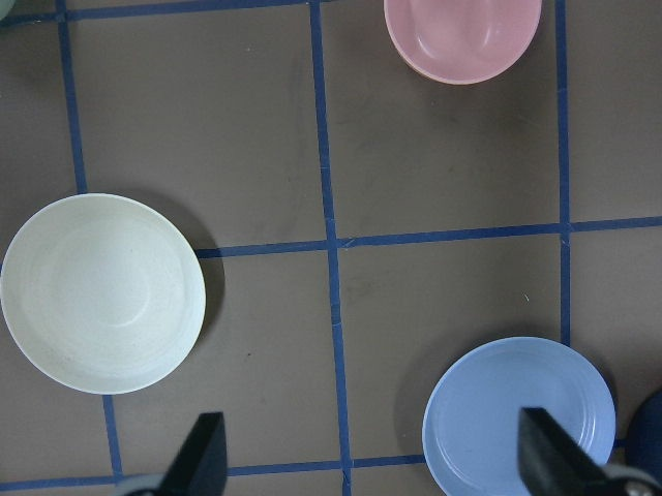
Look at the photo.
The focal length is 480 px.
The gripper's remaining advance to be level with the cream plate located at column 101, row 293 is 33 cm.
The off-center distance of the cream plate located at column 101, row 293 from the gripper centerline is 25 cm to the left.
